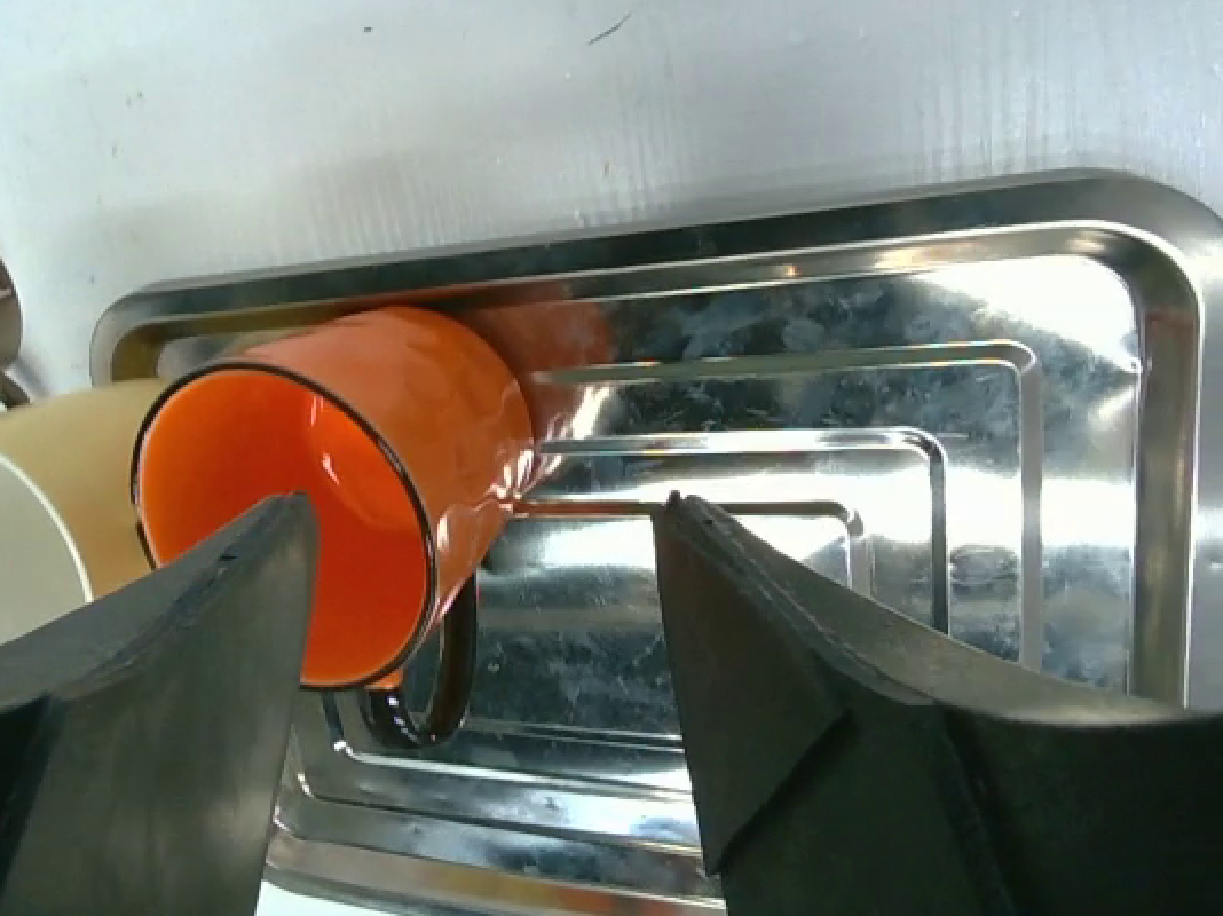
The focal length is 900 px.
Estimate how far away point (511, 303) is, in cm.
26.8
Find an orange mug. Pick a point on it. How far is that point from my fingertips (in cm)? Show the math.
Where the fingertips would meet: pixel (484, 511), depth ≈ 14.9 cm
Orange mug: pixel (385, 415), depth ≈ 20.6 cm
Ahead = object depth − fingertip depth = 20.6 − 14.9 = 5.7 cm
Right of the fingertips ≈ -2.3 cm
Down from the fingertips ≈ -1.5 cm
Straight-line distance = √(ahead² + right² + down²) = √(5.7² + (-2.3)² + (-1.5)²) = 6.3 cm
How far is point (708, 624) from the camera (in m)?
0.115
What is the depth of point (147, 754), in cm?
7.9
